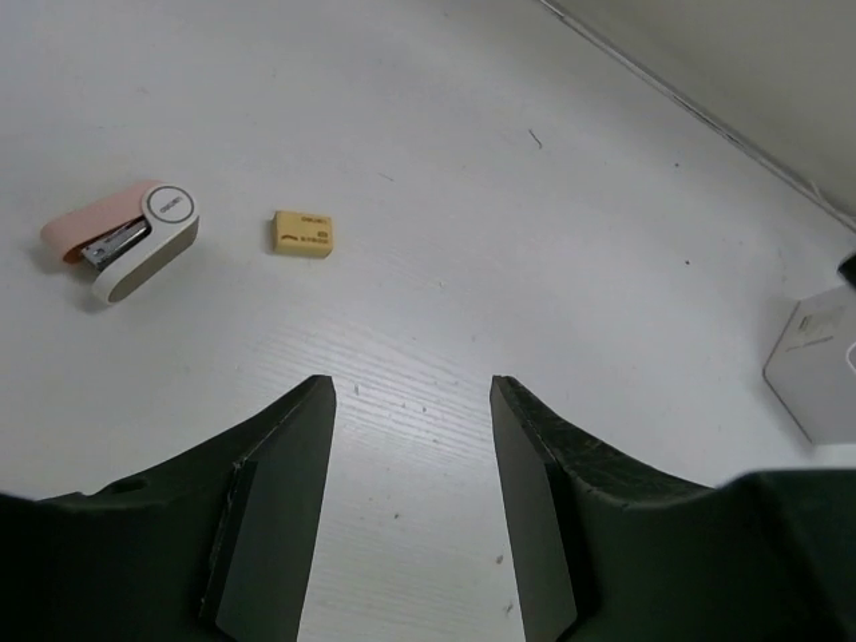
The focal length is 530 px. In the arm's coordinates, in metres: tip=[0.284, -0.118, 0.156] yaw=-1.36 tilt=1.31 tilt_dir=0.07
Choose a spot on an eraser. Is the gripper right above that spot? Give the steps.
Eraser: pixel (304, 232)
Going straight down, the gripper lands at: (289, 456)
Error right in the image ~ -0.007 m (measured in the arm's xy plane; from this camera angle, the point appears right of the landing spot)
Error up in the image ~ 0.123 m
Image right, in the arm's axes = (cos(yaw), sin(yaw)) = (cos(-1.36), sin(-1.36)) = (0.209, -0.978)
Image up, in the arm's axes = (-sin(yaw), cos(yaw)) = (0.978, 0.209)
Move = error right * image right + error up * image up = -0.007 * (0.209, -0.978) + 0.123 * (0.978, 0.209) = (0.119, 0.033) m
New position = tip + move = (0.284, -0.118) + (0.119, 0.033) = (0.403, -0.085) m
Length of the move = sqrt(0.119**2 + 0.033**2) = 0.123 m
Lined up (within 0.02 m)? 0.123 >= 0.02, so no
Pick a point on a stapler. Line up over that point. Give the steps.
Stapler: pixel (129, 241)
Going straight down, the gripper lands at: (289, 456)
Error right in the image ~ -0.091 m
Error up in the image ~ 0.091 m
Image right, in the arm's axes = (cos(yaw), sin(yaw)) = (cos(-1.36), sin(-1.36)) = (0.209, -0.978)
Image up, in the arm's axes = (-sin(yaw), cos(yaw)) = (0.978, 0.209)
Move = error right * image right + error up * image up = -0.091 * (0.209, -0.978) + 0.091 * (0.978, 0.209) = (0.070, 0.108) m
New position = tip + move = (0.284, -0.118) + (0.070, 0.108) = (0.354, -0.010) m
Length of the move = sqrt(0.070**2 + 0.108**2) = 0.129 m
Lined up before moving (within 0.02 m)? 0.129 >= 0.02, so no
